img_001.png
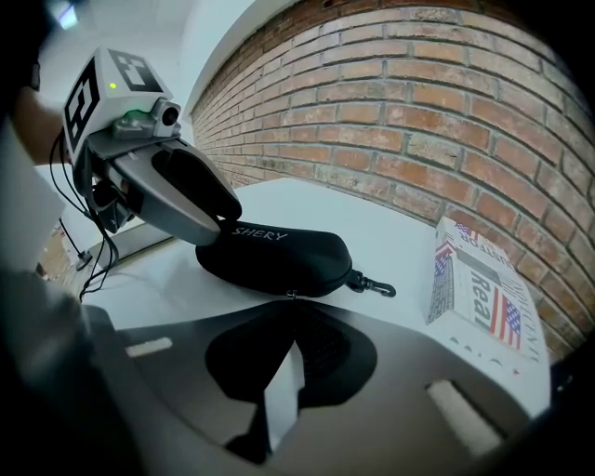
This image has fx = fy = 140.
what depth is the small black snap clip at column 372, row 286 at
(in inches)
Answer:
5.3
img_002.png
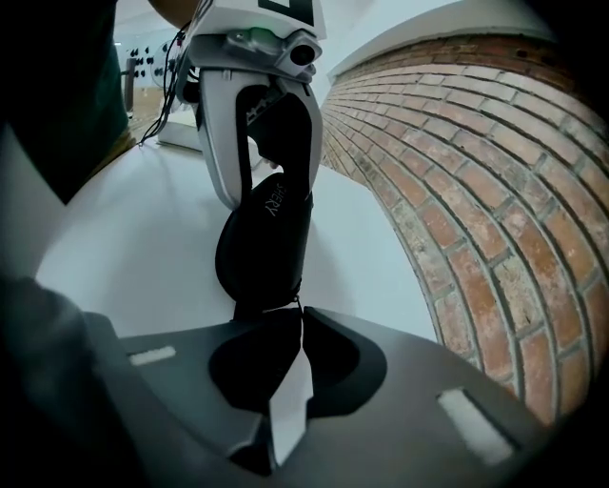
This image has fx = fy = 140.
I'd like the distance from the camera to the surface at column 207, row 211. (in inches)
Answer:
5.7
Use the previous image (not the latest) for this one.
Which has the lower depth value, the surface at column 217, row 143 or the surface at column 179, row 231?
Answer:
surface at column 179, row 231
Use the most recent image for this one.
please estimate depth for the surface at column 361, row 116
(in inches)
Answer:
23.6
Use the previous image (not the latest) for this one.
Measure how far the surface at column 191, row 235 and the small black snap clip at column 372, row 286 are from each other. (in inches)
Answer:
6.8
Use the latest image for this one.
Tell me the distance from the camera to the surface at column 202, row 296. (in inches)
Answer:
3.9
